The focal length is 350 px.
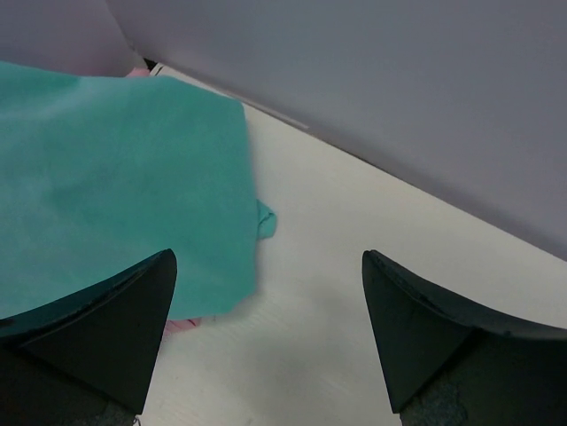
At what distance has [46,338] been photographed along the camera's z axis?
0.222 ft

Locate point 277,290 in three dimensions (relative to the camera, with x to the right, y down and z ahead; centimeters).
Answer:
(-0.3, 6.3, 30.1)

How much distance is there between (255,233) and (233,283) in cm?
4.8

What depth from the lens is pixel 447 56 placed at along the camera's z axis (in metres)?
0.19

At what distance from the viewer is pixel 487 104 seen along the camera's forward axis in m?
0.20

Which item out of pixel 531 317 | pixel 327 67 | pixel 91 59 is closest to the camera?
pixel 327 67

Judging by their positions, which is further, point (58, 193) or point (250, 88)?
point (250, 88)

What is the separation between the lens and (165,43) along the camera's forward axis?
33.2cm

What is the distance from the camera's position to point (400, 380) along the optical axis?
0.10 metres

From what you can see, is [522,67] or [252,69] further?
[252,69]

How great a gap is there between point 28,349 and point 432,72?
0.725ft

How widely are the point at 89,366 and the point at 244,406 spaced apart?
224 millimetres

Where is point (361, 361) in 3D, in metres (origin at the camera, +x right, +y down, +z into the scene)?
(0.065, 0.117, 0.281)

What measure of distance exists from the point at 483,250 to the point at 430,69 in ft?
0.59

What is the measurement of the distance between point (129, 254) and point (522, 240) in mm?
324

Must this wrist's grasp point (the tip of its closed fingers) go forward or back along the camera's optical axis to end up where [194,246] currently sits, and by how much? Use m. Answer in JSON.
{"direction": "forward", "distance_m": 0.106}

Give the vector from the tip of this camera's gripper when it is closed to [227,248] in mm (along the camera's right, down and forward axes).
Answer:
(-37, 8, 121)

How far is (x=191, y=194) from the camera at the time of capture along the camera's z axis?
0.850 ft

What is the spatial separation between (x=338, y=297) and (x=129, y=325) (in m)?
0.22

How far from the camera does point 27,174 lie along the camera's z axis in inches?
7.95

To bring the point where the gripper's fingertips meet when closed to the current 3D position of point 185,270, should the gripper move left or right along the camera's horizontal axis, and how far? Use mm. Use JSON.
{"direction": "left", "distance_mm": 64}

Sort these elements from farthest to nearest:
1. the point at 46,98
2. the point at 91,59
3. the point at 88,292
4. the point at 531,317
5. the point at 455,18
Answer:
1. the point at 91,59
2. the point at 531,317
3. the point at 46,98
4. the point at 455,18
5. the point at 88,292

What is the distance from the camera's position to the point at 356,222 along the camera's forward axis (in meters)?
0.32

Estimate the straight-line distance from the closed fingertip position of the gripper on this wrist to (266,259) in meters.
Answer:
0.16

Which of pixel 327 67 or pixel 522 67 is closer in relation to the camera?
pixel 522 67

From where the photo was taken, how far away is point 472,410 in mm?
67

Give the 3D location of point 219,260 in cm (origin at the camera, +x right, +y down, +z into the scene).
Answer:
(-4.7, 3.3, 26.3)
